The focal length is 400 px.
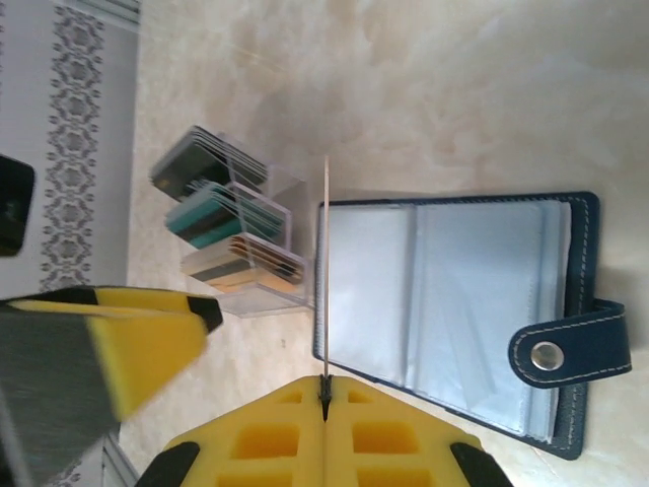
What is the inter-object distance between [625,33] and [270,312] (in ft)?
0.87

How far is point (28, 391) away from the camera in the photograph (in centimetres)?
11.9

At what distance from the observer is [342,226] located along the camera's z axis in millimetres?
249

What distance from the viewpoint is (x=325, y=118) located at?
0.28m

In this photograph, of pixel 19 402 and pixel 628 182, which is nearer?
pixel 19 402

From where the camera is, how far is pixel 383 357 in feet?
0.71

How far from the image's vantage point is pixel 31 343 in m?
0.12

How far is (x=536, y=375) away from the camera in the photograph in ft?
0.45

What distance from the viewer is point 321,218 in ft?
0.90

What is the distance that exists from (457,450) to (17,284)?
0.74 m

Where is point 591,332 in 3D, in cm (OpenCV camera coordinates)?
(9.1, 2.9, 13.5)

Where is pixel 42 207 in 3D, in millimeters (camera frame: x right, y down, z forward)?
(-450, -64, 629)

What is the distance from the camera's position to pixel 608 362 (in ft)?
0.43

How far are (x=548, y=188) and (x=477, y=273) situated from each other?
46 millimetres

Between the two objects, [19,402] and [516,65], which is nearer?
[19,402]

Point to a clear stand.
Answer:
[275,294]

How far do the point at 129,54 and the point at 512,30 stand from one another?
0.73 meters

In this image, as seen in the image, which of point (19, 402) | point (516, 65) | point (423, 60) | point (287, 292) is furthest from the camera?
point (287, 292)
